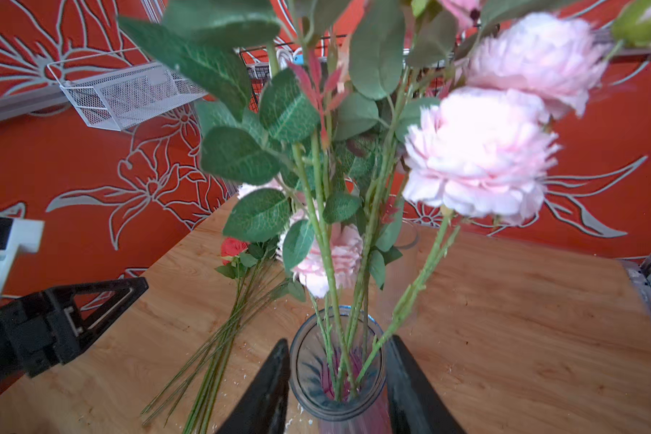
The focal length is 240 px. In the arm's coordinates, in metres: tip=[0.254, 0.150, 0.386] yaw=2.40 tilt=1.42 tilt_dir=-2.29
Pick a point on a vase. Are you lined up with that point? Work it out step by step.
Vase: at (355, 415)
Spot straight below the gripper: below the image
Gap right in the image ~ -0.008 m
Gap up in the image ~ 0.024 m
Image right, in the arm's axes = (cos(yaw), sin(yaw)) = (cos(2.40), sin(2.40)) = (-0.737, 0.675)
Image up, in the arm's axes = (-sin(yaw), cos(yaw)) = (-0.675, -0.737)
Move = gap right * image right + gap up * image up = -0.008 * (-0.737, 0.675) + 0.024 * (-0.675, -0.737) = (-0.010, -0.023) m
Goal = tip + move = (0.254, 0.150) + (-0.010, -0.023) = (0.244, 0.127) m
Distance to move = sqrt((-0.010)**2 + (-0.023)**2) = 0.025 m
Lined up (within 0.02 m)? 0.025 >= 0.02, so no
